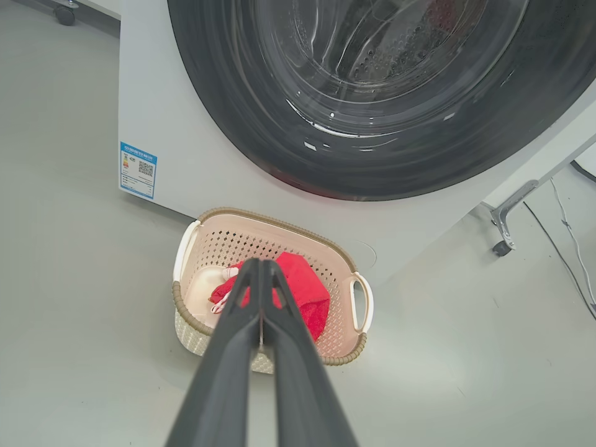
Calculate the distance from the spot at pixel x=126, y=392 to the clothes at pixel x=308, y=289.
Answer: ~28.1 cm.
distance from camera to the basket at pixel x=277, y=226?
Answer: ~51.0 cm.
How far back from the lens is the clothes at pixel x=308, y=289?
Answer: ~45.9 cm.
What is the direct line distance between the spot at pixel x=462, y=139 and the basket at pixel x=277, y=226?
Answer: ~28.6 cm.
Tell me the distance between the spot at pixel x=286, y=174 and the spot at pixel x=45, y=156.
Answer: ~49.8 cm.
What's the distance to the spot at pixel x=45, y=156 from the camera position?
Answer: ~54.7 cm.
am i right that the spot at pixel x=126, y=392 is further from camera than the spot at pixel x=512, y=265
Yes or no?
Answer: No.
